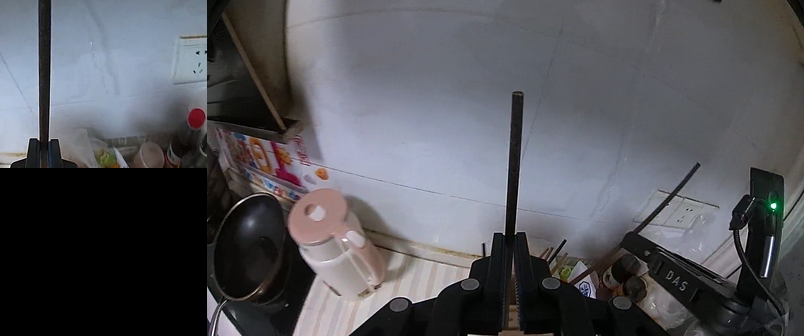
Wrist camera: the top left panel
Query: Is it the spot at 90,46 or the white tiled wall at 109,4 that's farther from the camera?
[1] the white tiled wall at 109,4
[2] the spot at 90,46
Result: 2
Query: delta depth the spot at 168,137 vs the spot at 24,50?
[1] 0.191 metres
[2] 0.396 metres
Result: 1
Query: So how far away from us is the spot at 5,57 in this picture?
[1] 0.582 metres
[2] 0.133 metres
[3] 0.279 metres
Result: 3
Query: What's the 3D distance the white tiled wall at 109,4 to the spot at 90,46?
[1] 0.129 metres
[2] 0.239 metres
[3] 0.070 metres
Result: 3
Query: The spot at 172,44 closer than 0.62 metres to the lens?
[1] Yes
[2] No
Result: 1
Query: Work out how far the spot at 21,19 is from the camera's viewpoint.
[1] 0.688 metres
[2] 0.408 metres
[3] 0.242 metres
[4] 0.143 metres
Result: 3
